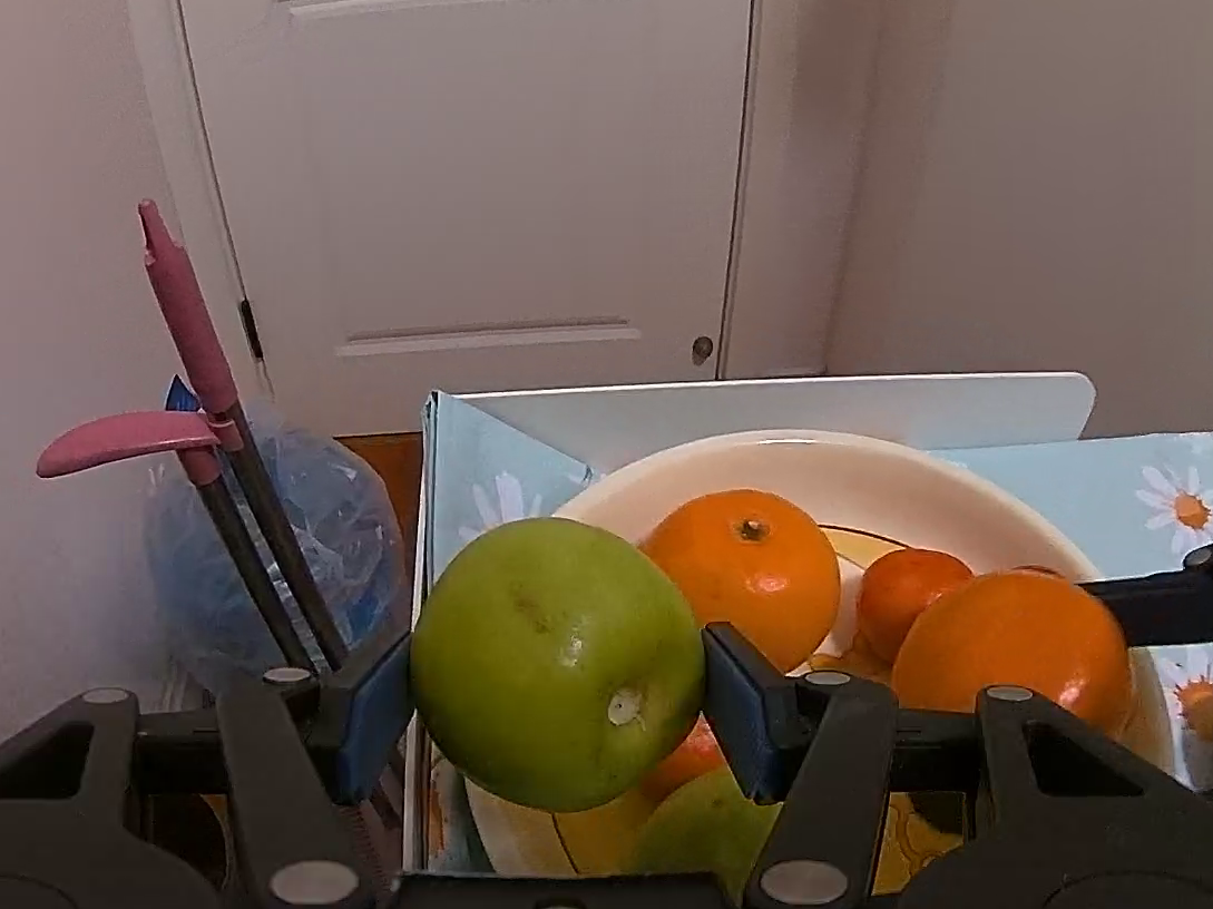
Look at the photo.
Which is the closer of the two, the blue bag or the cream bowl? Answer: The cream bowl.
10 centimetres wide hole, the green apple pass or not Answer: Yep.
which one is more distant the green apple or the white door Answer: The white door.
